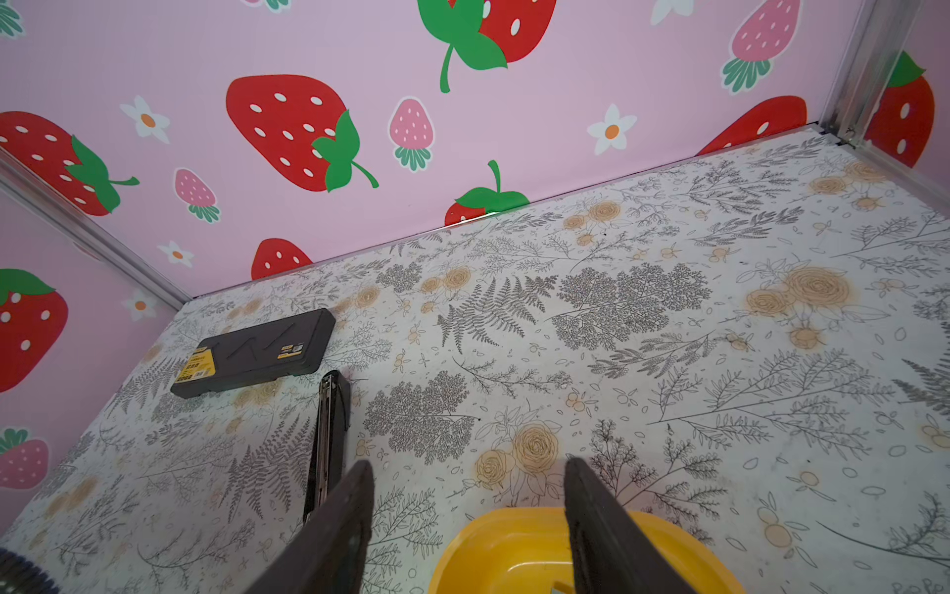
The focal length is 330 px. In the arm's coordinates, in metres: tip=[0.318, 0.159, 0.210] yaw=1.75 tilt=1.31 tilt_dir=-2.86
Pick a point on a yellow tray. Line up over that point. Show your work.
Yellow tray: at (513, 545)
Where the gripper would land: (570, 589)
Gap right in the image ≈ -0.029 m
Gap up in the image ≈ 0.018 m
Image right, in the arm's axes = (cos(yaw), sin(yaw)) = (cos(1.75), sin(1.75)) = (-0.178, 0.984)
Image up, in the arm's axes = (-sin(yaw), cos(yaw)) = (-0.984, -0.178)
Move = gap right × image right + gap up × image up = -0.029 × (-0.178, 0.984) + 0.018 × (-0.984, -0.178) = (-0.013, -0.032) m
New position = tip + move = (0.318, 0.159) + (-0.013, -0.032) = (0.305, 0.127) m
Length of the move = √((-0.013)² + (-0.032)²) = 0.035 m
Lined up before the move (within 0.02 m)? 0.035 ≥ 0.02, so no
